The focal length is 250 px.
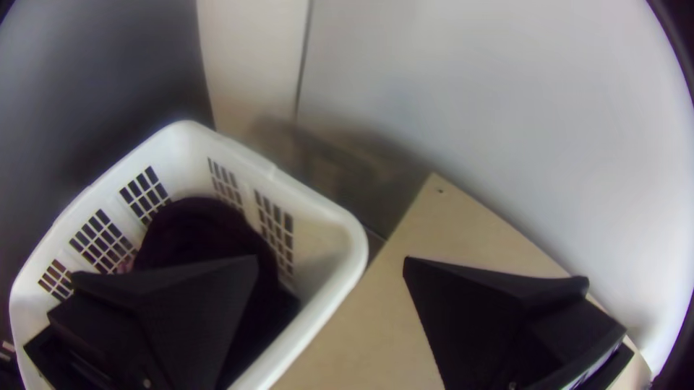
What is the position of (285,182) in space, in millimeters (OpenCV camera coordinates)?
(-54, -21, 304)

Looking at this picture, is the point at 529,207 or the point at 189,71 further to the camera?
the point at 189,71

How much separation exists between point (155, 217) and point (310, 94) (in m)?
0.437

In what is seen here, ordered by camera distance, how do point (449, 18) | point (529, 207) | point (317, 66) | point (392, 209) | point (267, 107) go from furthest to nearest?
point (267, 107) → point (392, 209) → point (317, 66) → point (529, 207) → point (449, 18)

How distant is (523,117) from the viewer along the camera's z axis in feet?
0.942

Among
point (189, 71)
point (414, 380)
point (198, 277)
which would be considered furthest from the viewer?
point (189, 71)

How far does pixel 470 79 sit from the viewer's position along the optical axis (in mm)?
313

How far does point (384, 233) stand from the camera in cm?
68.5

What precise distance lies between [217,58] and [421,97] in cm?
75.9

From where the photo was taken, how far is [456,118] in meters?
0.371

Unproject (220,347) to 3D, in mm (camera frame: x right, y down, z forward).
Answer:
(-38, 51, 70)

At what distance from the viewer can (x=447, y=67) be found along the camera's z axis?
1.066ft

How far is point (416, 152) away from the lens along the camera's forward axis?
0.468 m

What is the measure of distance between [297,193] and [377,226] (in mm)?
435

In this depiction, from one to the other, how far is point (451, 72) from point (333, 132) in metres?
0.322

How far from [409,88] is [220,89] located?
78.0 centimetres

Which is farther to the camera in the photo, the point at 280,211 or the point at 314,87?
the point at 314,87

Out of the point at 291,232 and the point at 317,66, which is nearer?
the point at 291,232

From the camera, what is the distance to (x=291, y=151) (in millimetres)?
761

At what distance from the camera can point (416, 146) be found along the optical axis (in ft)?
1.506

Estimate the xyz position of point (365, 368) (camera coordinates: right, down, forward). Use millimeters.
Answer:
(33, 155, 189)

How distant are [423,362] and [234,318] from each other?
204mm

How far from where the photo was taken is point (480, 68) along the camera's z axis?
29.0cm
